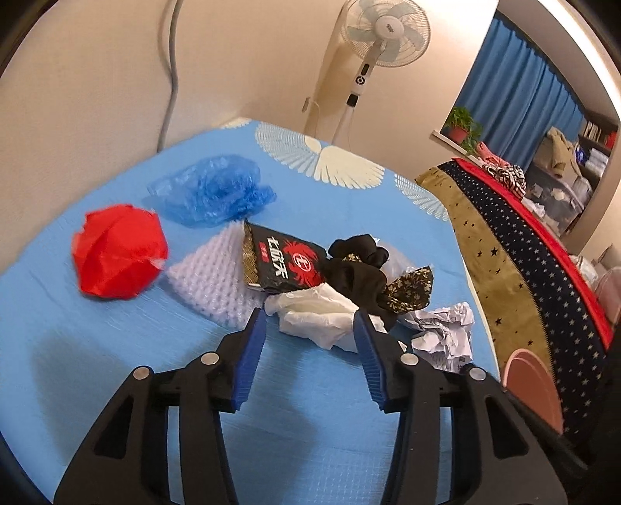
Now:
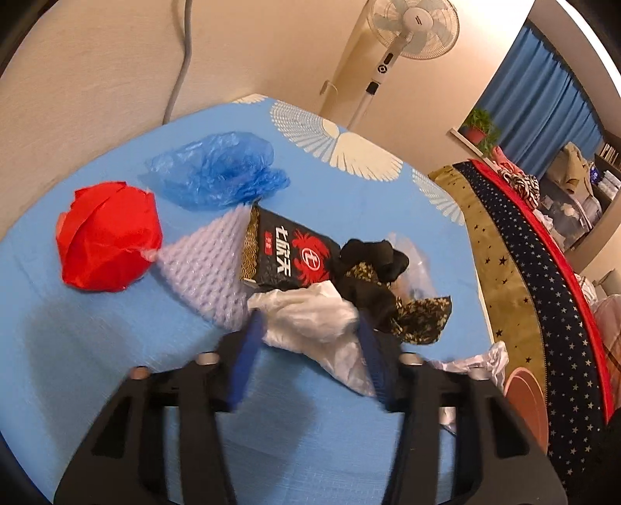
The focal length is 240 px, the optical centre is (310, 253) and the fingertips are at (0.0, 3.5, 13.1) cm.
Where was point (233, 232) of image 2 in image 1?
[231, 244]
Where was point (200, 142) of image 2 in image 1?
[194, 166]
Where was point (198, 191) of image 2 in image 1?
[196, 210]
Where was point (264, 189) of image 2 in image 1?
[254, 204]
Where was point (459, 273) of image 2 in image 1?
[445, 264]
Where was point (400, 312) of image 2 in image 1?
[390, 289]
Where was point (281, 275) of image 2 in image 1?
[280, 278]
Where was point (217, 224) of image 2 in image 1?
[216, 240]
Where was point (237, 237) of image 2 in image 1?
[235, 249]
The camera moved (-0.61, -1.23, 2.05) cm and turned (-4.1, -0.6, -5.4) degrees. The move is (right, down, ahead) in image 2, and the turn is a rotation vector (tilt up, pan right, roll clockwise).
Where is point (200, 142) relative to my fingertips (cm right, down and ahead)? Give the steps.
In image 1: (194, 166)
Lens distortion: too large to triangulate
Estimated depth ≈ 18.2 cm
Right of the camera ≈ -9.8 cm
Down from the camera ≈ -10.0 cm
Offset = (right, down, depth) − fingertips = (-9.8, -10.0, 18.2) − (0.0, 3.5, 13.1) = (-9.8, -13.5, 5.1) cm
Between the fingers? no
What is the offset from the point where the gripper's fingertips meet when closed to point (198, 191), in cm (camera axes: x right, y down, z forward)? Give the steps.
In image 1: (196, 210)
Lens distortion: too large to triangulate
Estimated depth ≈ 16.6 cm
Right of the camera ≈ -8.7 cm
Down from the camera ≈ -4.8 cm
Offset = (right, down, depth) − fingertips = (-8.7, -4.8, 16.6) − (0.0, 3.5, 13.1) = (-8.7, -8.3, 3.5) cm
Between the fingers? no
